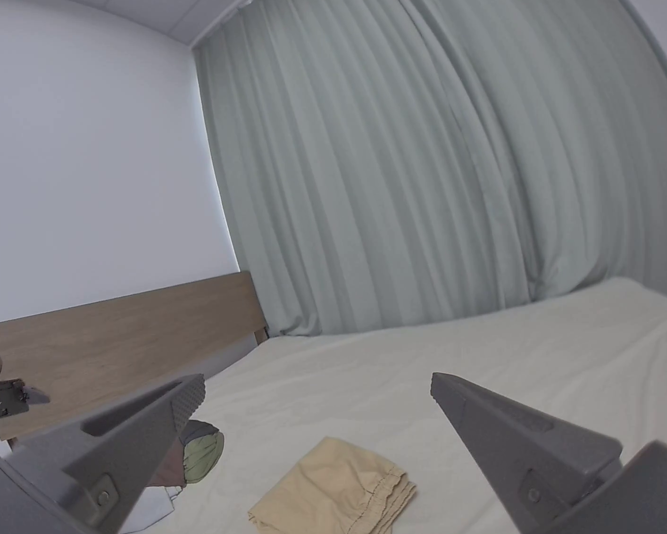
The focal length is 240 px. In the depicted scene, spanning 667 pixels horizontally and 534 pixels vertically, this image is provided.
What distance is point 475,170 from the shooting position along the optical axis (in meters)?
0.942

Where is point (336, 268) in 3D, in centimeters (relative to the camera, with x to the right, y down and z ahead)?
(1.7, 0.7, 133.2)

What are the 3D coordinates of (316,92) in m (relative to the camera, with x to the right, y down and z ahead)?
(-0.082, -0.979, 1.187)

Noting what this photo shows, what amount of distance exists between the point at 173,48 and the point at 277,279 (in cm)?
210.5

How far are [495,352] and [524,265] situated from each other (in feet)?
1.501

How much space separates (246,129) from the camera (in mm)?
1377

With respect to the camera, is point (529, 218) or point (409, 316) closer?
point (529, 218)

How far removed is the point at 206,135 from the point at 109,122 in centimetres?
72.1

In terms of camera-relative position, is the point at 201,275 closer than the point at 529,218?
No

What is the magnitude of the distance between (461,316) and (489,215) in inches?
19.14

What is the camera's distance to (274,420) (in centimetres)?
65.8

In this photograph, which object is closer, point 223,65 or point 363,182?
point 363,182

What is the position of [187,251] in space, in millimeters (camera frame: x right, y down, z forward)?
(-832, -85, 1264)

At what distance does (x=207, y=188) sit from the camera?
1483 mm

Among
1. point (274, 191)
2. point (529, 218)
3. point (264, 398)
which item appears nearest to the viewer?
point (264, 398)

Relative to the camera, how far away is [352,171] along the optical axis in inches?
46.84

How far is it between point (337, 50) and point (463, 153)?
88.5 cm

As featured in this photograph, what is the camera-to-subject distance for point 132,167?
3.360 feet

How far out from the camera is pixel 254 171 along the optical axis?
1.403 metres

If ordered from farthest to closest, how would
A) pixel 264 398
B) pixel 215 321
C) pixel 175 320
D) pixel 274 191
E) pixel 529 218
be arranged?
1. pixel 274 191
2. pixel 215 321
3. pixel 175 320
4. pixel 529 218
5. pixel 264 398

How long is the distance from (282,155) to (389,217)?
2.348 feet

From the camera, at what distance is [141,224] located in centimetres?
103.7

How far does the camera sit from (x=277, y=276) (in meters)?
1.479
